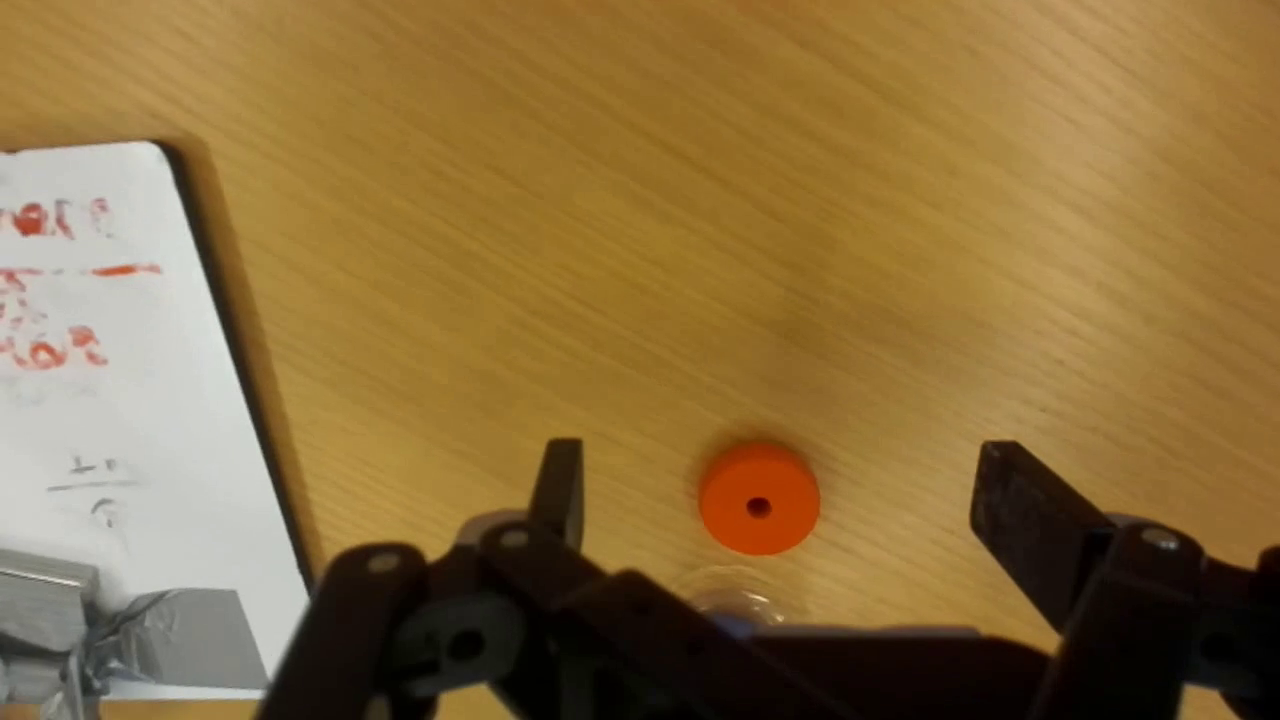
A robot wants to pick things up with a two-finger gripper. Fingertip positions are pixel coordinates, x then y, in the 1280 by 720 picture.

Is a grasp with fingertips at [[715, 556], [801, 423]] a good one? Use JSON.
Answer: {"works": true}

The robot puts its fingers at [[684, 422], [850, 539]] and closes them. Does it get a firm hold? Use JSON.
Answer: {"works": true}

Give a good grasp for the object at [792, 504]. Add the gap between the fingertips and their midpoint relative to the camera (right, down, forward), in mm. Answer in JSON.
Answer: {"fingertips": [[666, 503], [853, 483]], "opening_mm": 59, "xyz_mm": [37, 40, 232]}

